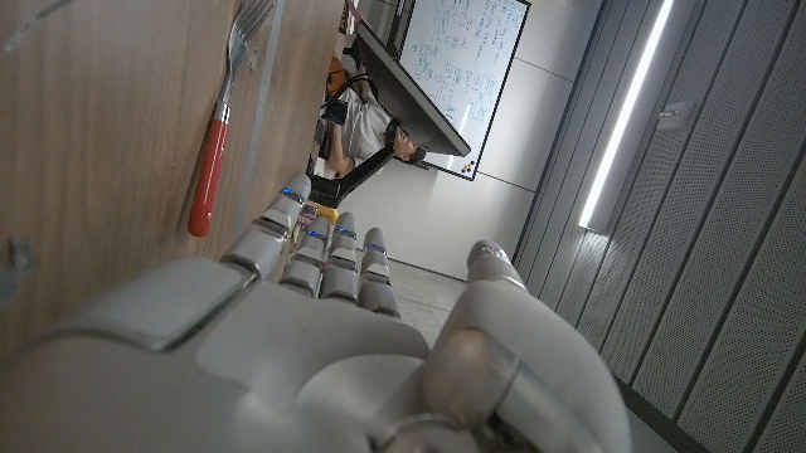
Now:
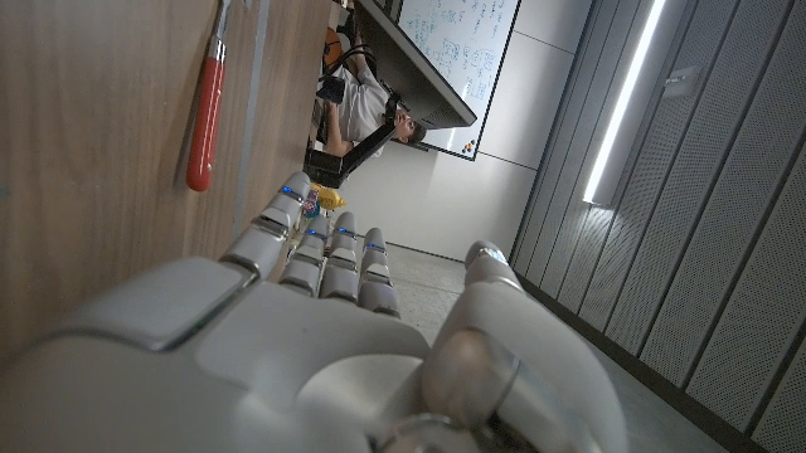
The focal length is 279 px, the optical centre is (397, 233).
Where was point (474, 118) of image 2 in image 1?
[467, 149]
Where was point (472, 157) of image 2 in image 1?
[472, 177]
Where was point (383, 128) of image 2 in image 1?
[382, 152]
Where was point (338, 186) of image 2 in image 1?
[336, 207]
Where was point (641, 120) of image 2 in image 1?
[637, 148]
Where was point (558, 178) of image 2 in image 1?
[556, 200]
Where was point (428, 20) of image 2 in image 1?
[432, 45]
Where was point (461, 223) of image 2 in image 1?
[459, 240]
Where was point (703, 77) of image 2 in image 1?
[695, 111]
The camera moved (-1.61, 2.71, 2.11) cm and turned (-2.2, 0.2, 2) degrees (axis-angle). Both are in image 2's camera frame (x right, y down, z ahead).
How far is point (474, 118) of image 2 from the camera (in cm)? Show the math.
Same point in image 1: (467, 149)
Lens distortion: small, but non-square pixels can throw off triangulation
Depth ≈ 66.1 cm
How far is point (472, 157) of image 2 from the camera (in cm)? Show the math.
Same point in image 1: (472, 177)
Lens distortion: small
Without the rotation = (472, 177) rotated by (2.2, -0.2, -2) degrees = (469, 163)
Shift in y = 163 − 157 = 6 px, too small to triangulate
Depth ≈ 207.5 cm
